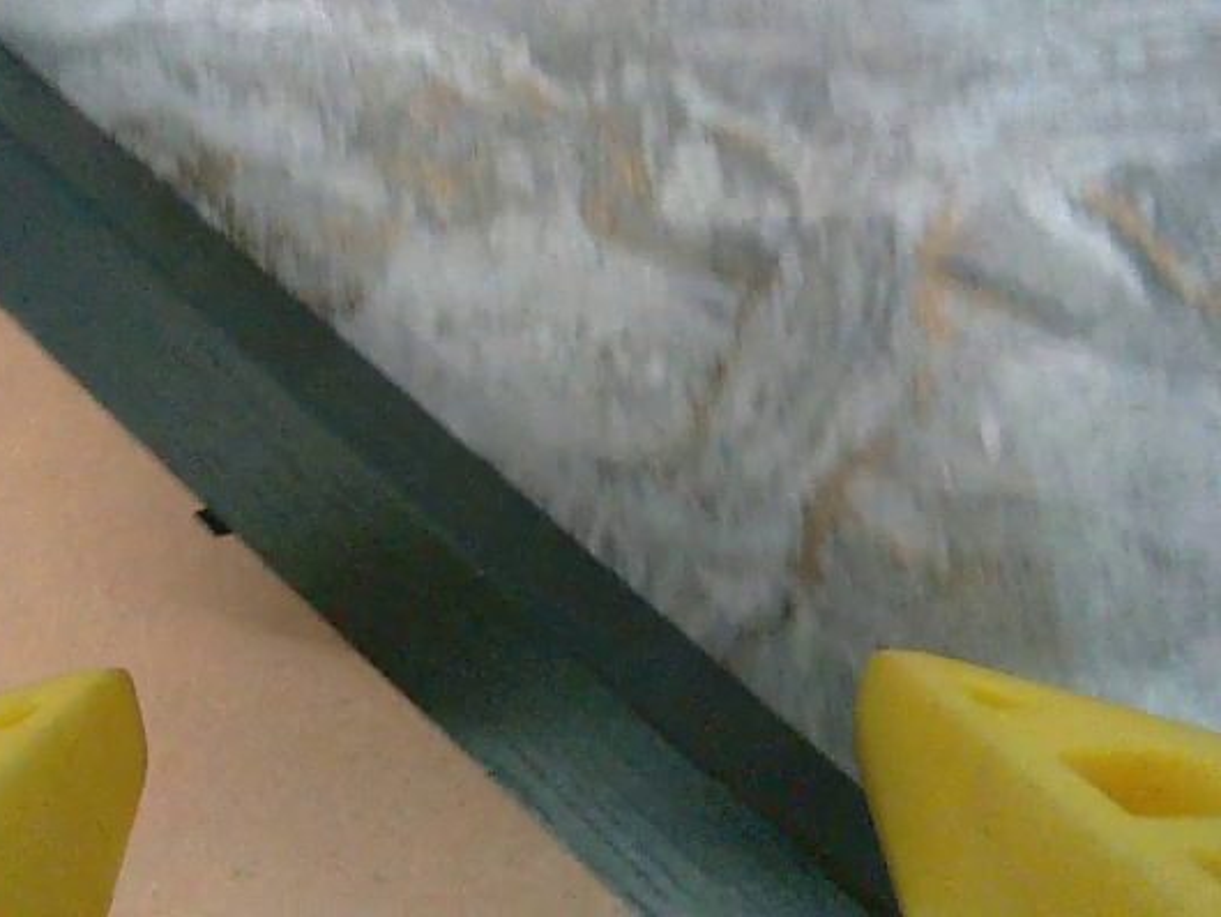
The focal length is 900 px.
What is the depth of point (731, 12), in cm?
10.7
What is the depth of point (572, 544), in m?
0.112
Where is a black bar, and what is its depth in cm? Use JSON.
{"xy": [547, 669], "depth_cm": 9.7}
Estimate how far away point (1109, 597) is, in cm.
9.9
